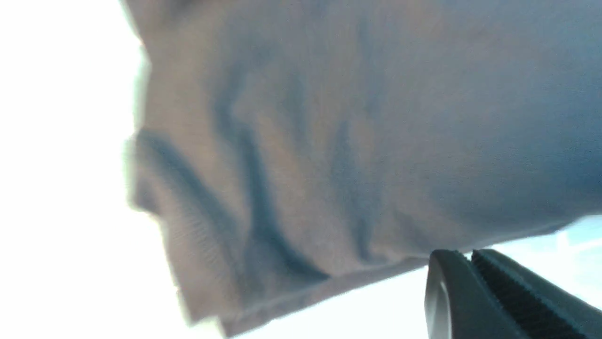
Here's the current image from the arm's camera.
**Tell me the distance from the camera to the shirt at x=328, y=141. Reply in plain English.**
In camera coordinates, the shirt at x=328, y=141 has a depth of 214 mm.

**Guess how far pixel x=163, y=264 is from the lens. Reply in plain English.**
The estimated depth of pixel x=163, y=264 from the camera is 207 mm.

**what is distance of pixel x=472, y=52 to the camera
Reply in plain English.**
The depth of pixel x=472, y=52 is 228 mm.

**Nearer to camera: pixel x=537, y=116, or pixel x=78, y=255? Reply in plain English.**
In this photo, of pixel x=537, y=116 and pixel x=78, y=255, the one closer to the camera is pixel x=78, y=255.

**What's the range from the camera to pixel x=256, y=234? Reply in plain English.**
In camera coordinates, pixel x=256, y=234 has a depth of 210 mm.

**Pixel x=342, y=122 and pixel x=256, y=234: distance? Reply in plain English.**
A straight line from pixel x=342, y=122 to pixel x=256, y=234 would be 71 mm long.

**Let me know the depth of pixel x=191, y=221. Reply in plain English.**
Looking through the camera, pixel x=191, y=221 is about 204 mm away.

